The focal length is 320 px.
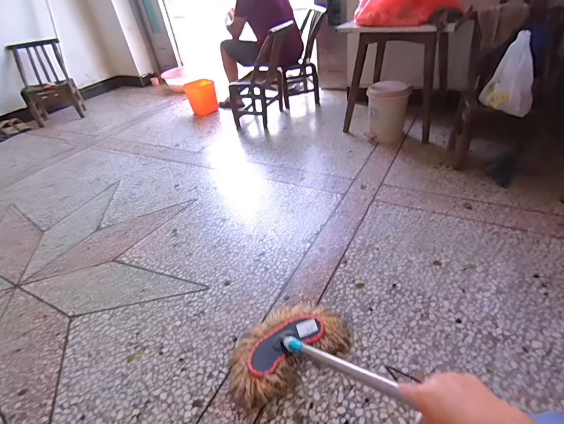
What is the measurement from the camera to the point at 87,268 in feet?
4.55

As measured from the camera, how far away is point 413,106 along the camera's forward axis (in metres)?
2.07

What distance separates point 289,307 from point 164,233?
0.75 metres

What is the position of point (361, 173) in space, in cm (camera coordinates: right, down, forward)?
(43.5, -20.9, 173.2)

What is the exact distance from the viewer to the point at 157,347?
103.2cm

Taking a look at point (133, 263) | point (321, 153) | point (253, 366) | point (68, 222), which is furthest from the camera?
point (321, 153)

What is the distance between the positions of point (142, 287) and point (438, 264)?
3.690 ft

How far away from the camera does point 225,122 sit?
2661mm

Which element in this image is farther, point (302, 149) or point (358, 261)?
point (302, 149)

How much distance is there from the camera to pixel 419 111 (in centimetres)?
204.7

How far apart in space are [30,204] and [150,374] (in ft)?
5.13

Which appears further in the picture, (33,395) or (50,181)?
(50,181)

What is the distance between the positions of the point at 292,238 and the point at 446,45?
1.63 m

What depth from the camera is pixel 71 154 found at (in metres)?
2.46

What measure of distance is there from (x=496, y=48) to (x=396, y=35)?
1.901 ft

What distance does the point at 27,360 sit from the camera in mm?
1069

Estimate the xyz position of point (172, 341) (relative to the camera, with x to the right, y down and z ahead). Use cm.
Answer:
(-35.3, 42.0, 104.1)

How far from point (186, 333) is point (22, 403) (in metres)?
0.48

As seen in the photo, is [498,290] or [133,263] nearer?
[498,290]

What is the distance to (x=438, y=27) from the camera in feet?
5.29

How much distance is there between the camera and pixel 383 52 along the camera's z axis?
7.169 ft

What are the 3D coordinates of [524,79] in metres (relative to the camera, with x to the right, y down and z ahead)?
(1.022, -0.556, 1.313)

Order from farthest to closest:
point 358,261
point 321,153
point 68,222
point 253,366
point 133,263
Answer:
point 321,153 > point 68,222 > point 133,263 > point 358,261 > point 253,366
